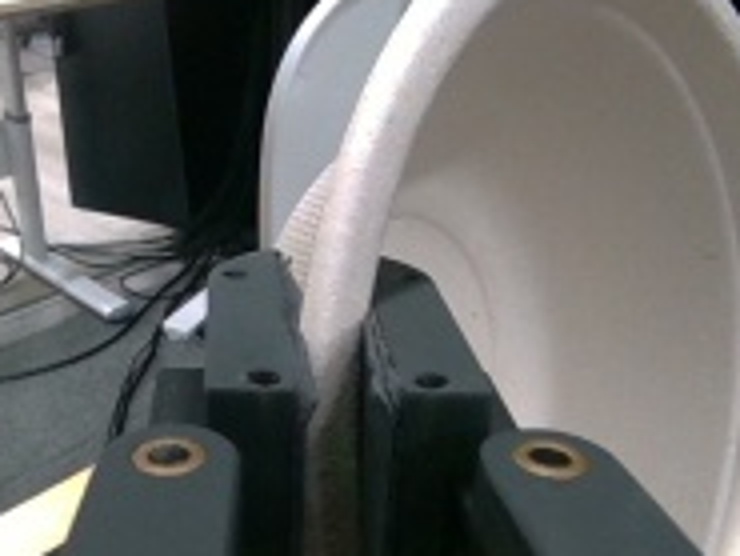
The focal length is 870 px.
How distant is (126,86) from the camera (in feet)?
6.208

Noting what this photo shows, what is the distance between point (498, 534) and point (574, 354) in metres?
0.132

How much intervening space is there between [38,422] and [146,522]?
1.680 m

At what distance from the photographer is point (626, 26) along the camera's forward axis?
17.2 centimetres

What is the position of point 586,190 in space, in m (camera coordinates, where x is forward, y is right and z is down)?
(0.187, 0.043, -0.018)

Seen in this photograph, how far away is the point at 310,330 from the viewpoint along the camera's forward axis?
0.321 ft

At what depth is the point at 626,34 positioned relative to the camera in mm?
174

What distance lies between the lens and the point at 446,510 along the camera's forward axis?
8.6 centimetres

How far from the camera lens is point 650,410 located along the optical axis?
20.1cm

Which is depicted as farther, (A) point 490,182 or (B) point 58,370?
(B) point 58,370

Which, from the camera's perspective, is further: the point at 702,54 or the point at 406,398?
the point at 702,54

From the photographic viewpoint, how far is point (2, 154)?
6.509 ft

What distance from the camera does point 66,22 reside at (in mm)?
1907

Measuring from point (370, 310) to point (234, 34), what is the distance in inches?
69.46

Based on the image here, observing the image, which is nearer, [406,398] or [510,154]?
[406,398]

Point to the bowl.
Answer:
(586, 262)

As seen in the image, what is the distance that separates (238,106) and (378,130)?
1830 mm

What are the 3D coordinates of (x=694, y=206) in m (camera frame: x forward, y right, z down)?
(0.189, 0.065, -0.014)
